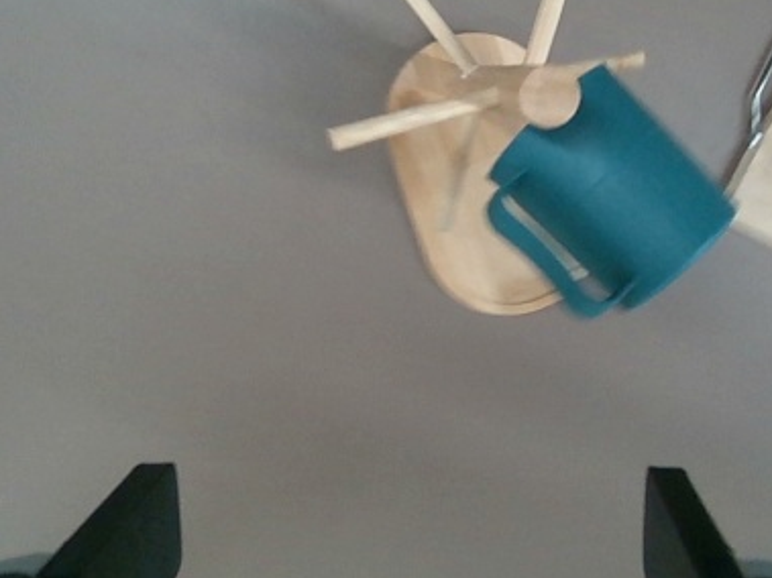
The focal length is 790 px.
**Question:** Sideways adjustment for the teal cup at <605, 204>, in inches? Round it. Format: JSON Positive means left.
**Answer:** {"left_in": -3}

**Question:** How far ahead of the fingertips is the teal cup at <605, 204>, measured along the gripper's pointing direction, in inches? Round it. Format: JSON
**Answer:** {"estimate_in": 7}

